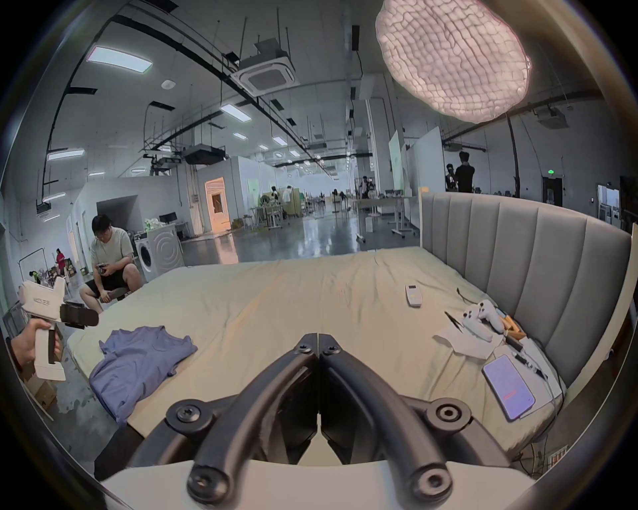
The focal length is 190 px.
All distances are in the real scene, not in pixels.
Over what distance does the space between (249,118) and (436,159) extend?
473.5 centimetres

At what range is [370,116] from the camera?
16.215ft

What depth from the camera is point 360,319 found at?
550mm

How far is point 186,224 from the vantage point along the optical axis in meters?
6.435

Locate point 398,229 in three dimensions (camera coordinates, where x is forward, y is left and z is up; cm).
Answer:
(360.1, -160.2, 51.3)

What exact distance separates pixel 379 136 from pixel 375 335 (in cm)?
636.9

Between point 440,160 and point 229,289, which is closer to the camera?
point 229,289

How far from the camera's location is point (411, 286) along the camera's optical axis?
2.219 ft

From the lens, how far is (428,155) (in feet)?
8.051

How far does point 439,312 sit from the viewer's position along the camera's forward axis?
50.4 centimetres

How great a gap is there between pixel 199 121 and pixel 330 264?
5992mm

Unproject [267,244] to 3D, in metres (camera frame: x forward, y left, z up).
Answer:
(4.002, 1.124, 0.231)

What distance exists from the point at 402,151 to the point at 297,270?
380.4 centimetres

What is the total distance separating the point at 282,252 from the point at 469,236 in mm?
2990

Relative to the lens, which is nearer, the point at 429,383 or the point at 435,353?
the point at 429,383

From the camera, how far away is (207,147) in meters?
5.391

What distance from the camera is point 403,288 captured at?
677 mm

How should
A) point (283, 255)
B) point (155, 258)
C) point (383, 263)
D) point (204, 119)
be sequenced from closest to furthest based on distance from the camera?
point (383, 263) < point (155, 258) < point (283, 255) < point (204, 119)

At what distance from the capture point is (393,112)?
469.8 cm

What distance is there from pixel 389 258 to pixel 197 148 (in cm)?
734.7

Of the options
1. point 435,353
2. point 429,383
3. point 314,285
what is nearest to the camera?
point 429,383

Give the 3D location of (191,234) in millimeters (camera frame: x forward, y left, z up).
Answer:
(6550, 5216, 828)

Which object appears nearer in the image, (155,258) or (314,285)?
(314,285)
